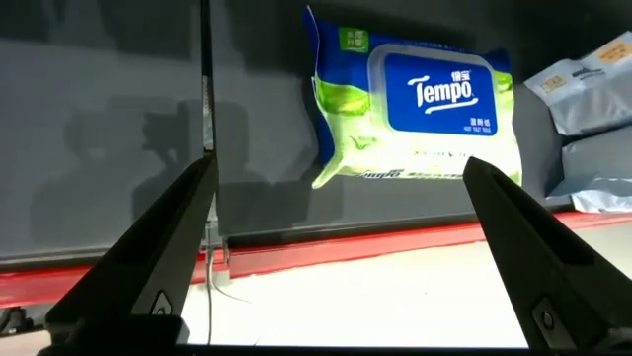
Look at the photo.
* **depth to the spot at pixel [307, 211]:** 24.3 centimeters.
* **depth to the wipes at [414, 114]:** 22.7 centimeters.
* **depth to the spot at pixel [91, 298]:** 6.6 centimeters.
